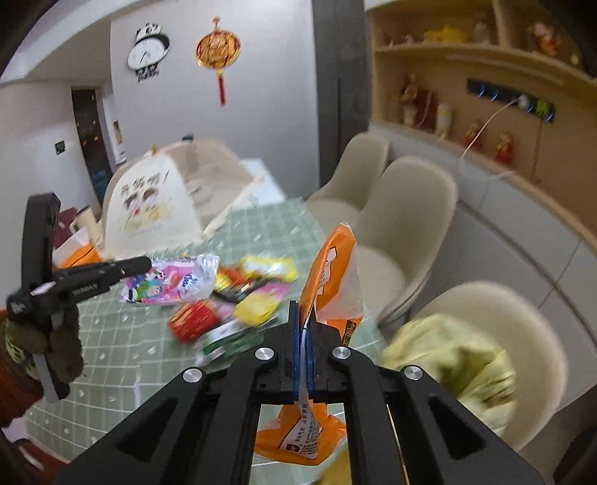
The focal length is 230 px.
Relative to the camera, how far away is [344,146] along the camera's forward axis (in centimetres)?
158.5

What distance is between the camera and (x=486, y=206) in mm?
626

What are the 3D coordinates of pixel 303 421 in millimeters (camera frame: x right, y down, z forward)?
(2, 91, 98)

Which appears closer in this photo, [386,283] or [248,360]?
[248,360]

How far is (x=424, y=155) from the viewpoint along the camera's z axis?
0.864 meters

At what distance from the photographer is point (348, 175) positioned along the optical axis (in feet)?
4.317

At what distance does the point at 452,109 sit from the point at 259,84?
150.7 cm

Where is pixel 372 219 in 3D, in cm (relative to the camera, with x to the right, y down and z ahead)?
(33.7, -14.2, 101.9)

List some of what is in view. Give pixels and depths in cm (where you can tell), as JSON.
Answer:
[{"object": "yellow trash bag", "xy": [452, 362], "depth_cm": 25.9}, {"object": "orange plastic wrapper", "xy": [332, 284], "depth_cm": 13.1}, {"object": "white mesh food cover", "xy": [149, 202]}]

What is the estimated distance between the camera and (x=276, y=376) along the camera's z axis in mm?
73

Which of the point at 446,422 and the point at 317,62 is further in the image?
the point at 317,62

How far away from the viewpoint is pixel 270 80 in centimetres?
156.3

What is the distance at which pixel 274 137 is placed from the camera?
1902 millimetres

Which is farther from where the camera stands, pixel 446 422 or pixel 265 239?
pixel 265 239

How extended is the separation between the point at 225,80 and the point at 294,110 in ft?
2.230

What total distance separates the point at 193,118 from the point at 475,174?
200.4 centimetres

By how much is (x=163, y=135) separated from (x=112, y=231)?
5.009 feet

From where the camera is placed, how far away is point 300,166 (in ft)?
7.043
